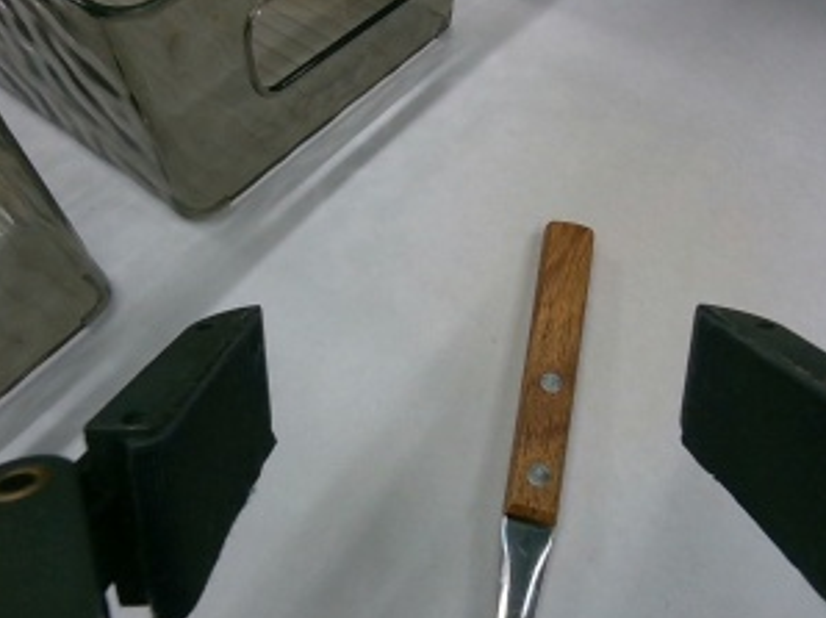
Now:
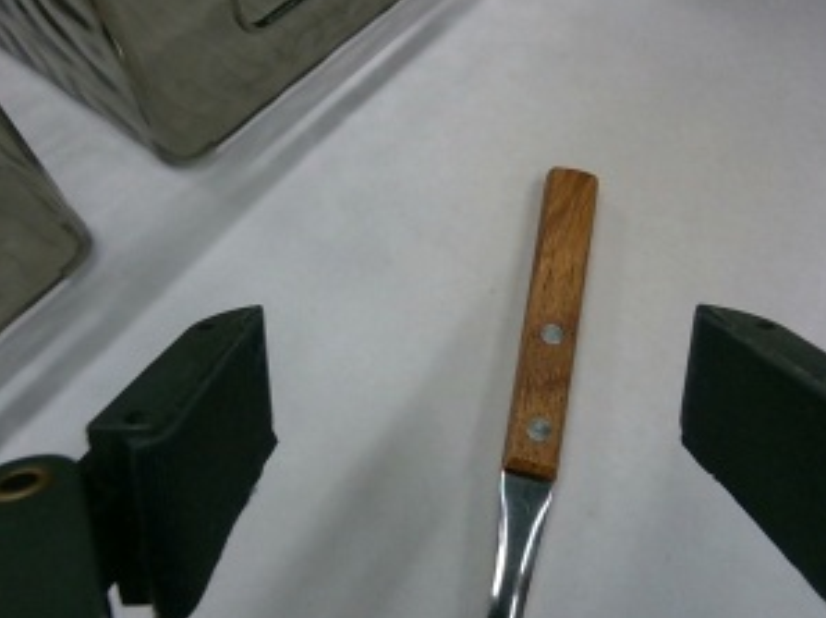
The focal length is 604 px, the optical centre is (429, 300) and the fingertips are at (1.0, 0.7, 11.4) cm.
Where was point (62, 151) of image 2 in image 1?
[85, 205]
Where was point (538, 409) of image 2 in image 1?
[538, 455]
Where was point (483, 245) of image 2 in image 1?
[485, 295]
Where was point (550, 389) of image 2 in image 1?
[549, 436]
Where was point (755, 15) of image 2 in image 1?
[742, 75]
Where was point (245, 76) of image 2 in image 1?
[259, 135]
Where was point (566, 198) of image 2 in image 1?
[564, 250]
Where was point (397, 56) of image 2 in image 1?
[402, 115]
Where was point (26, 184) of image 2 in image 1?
[53, 239]
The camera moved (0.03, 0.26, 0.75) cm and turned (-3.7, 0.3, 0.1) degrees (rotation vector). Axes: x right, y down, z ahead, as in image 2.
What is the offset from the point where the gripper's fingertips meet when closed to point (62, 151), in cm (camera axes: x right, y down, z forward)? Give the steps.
Match in image 1: (85, 205)
Lens distortion: small, but the parallax is too slight for a reliable depth
Estimated depth ~ 18.9 cm
Right of the camera = (x - centre x) * depth / focal length = (62 - 429) * 18.9 / 604 = -11.5 cm
Down from the camera = (y - centre y) * depth / focal length = (151 - 300) * 18.9 / 604 = -4.7 cm
Offset = (right, down, depth) - fingertips = (-11.5, -4.7, 18.9) - (1.0, 0.7, 11.4) = (-12.5, -5.4, 7.5) cm
Would closing now pinch that exact spot? no
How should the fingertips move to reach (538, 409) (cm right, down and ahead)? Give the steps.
Match in image 1: (538, 455)
Lens distortion: small
Without the rotation = (538, 455) rotated by (3.7, -0.3, -0.1) degrees = (533, 414)
Parallax in x = 533 - 538 = -5 px, too small to triangulate
Estimated depth ~ 15.0 cm
Right of the camera = (x - centre x) * depth / focal length = (538 - 429) * 15.0 / 604 = 2.7 cm
Down from the camera = (y - centre y) * depth / focal length = (409 - 300) * 15.0 / 604 = 2.7 cm
Offset = (right, down, depth) - fingertips = (2.7, 2.7, 15.0) - (1.0, 0.7, 11.4) = (1.7, 2.0, 3.6) cm
Would closing now pinch that exact spot? no
